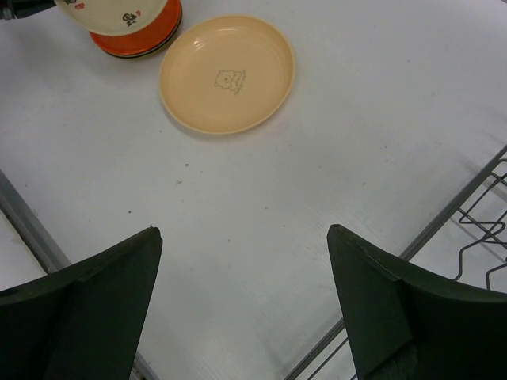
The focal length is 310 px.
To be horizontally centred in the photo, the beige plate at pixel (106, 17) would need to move right.
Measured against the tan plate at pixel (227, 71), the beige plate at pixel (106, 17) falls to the left in the image.
